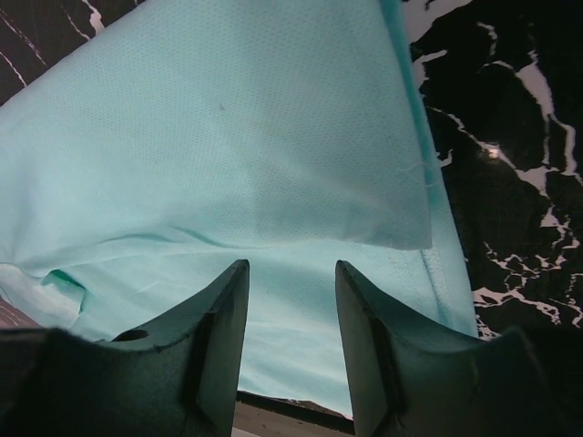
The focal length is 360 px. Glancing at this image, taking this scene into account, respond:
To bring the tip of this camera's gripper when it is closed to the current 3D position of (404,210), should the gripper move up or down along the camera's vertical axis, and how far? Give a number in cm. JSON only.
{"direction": "up", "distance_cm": 2.4}

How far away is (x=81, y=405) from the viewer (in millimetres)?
40

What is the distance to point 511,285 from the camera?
6.03 inches

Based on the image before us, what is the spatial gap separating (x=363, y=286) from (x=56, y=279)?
0.348 m

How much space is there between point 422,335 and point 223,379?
56mm

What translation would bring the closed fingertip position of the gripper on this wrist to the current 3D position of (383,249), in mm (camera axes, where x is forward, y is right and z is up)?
(16, 42, 7)

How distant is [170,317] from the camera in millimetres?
88

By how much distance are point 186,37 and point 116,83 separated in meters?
0.047

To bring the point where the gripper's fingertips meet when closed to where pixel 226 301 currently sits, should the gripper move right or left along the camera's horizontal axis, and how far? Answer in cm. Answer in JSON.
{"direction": "left", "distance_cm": 1.8}

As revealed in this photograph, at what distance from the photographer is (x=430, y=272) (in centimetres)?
16.6

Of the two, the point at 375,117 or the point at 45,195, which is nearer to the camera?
the point at 375,117

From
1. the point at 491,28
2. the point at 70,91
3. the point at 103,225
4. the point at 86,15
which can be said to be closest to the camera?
the point at 491,28

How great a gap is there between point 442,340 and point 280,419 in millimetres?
428

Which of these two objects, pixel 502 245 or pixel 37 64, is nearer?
pixel 502 245

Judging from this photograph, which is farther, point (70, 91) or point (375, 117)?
point (70, 91)

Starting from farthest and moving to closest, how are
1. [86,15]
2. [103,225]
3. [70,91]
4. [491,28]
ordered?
[103,225]
[70,91]
[86,15]
[491,28]

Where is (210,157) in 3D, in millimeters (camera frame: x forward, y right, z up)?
(164, -39, 30)

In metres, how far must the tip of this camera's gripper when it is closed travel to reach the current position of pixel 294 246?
0.039

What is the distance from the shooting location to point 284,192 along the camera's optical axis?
16.1 centimetres

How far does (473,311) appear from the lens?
0.566 ft

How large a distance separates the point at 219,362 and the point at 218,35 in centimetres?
10.5

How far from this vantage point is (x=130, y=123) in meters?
0.168

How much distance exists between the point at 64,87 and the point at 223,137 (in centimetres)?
8.5

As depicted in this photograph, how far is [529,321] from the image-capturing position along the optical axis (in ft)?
0.539

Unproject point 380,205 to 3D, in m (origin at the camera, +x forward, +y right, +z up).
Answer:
(0.146, 0.035, 0.007)

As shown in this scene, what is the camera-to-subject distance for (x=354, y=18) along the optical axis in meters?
0.103

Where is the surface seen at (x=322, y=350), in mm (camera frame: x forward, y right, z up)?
(257, 19, -92)
